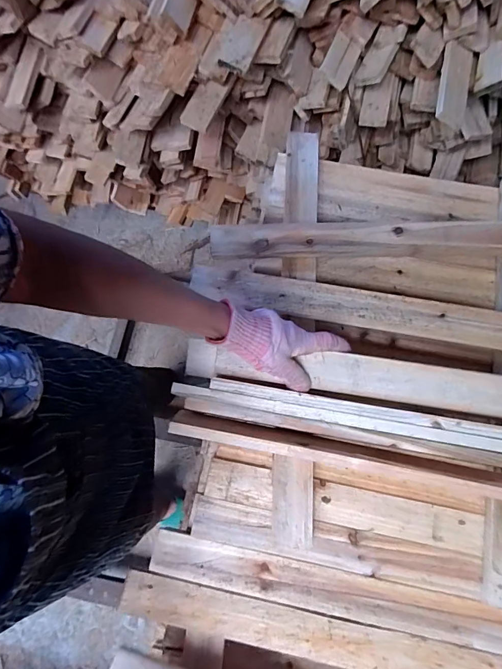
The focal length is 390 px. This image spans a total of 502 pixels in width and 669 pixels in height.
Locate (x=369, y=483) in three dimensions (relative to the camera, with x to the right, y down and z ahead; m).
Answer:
(0.165, 0.207, 0.528)

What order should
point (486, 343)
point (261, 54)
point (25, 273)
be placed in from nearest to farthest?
point (25, 273) → point (486, 343) → point (261, 54)

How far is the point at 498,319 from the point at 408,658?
1.485ft

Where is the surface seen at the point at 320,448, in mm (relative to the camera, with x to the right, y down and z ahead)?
(87, 143, 480)

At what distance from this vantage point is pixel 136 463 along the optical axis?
689 millimetres

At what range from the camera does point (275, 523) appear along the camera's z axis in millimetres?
502

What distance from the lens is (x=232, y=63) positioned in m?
0.668

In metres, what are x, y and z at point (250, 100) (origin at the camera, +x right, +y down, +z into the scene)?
(0.002, -0.472, 0.806)

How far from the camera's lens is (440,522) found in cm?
50.6

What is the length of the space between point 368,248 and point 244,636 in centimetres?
55.3

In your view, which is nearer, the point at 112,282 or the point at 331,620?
the point at 112,282

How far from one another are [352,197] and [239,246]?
8.53 inches

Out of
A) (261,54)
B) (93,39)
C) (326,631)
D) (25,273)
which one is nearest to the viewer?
(25,273)

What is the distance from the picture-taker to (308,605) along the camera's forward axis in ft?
1.592

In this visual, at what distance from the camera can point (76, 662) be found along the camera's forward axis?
3.669 feet

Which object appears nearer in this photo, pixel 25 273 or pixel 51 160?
pixel 25 273

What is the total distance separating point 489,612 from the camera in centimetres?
46.9

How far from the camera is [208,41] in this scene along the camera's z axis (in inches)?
29.14

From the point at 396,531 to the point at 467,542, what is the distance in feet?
0.308

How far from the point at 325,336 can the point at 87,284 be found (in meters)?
0.278

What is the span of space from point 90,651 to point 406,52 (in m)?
1.669

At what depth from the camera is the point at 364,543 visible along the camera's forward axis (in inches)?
19.87

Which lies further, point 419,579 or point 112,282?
point 419,579
